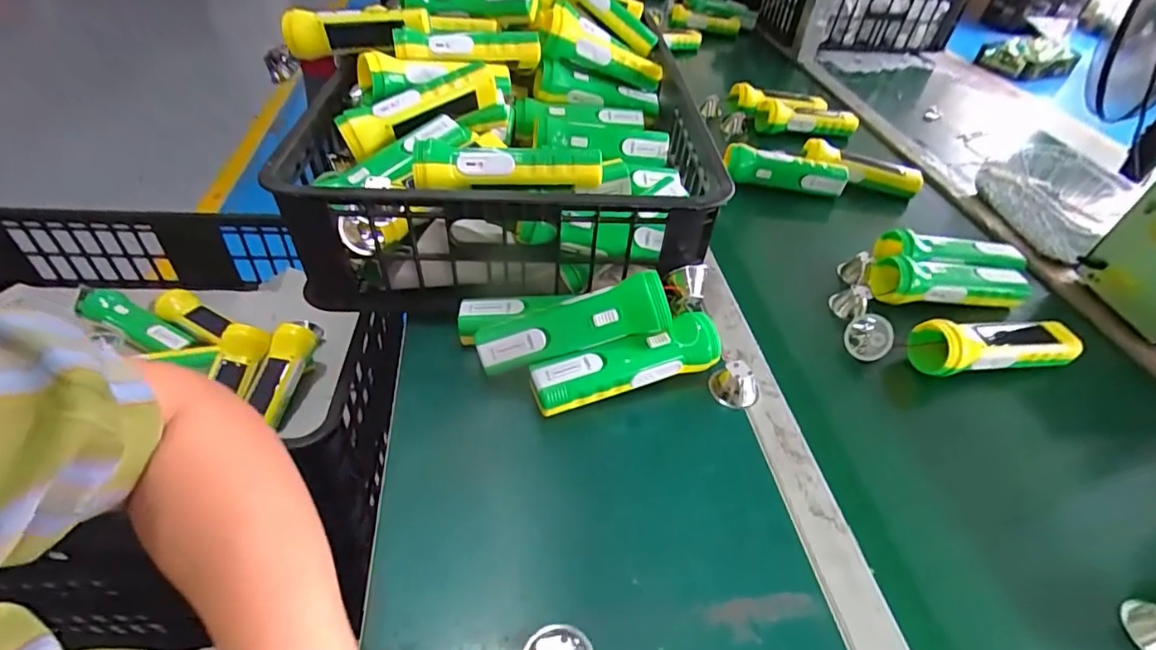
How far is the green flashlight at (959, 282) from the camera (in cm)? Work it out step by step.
Opposite edges: (866, 279), (1031, 285)
Actual span: about 18.0 cm
Span in pixels = sqrt((1031 - 866)^2 + (285 - 279)^2) = 165 px
Focal length: about 540 px
Depth = focal length * actual span / span in pixels = 540 * 18.0 / 165 = 58.9 cm
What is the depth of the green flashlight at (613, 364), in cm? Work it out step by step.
Opposite edges: (534, 396), (718, 333)
Actual span: about 16.7 cm
Span in pixels = sqrt((718 - 534)^2 + (396 - 333)^2) = 194 px
Depth = focal length * actual span / span in pixels = 540 * 16.7 / 194 = 46.5 cm
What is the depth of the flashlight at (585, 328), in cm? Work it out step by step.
Opposite edges: (478, 355), (666, 297)
Actual span: about 16.6 cm
Span in pixels = sqrt((666 - 478)^2 + (355 - 297)^2) = 197 px
Depth = focal length * actual span / span in pixels = 540 * 16.6 / 197 = 45.5 cm
